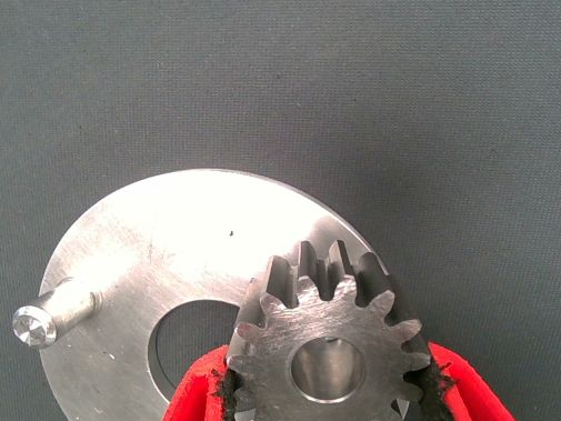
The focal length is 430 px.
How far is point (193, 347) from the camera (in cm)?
15.4
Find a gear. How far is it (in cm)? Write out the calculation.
Location: (328, 364)
Endpoints: (240, 404), (402, 297)
Size in the image = √((402 - 240)² + (404 - 297)²) = 194 px
Physical size ≈ 4.0 cm
Depth = focal length · physical size / size in the image = 430 · 4.0 / 194 = 8.9 cm
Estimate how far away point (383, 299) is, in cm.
7.9
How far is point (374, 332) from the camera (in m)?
0.08
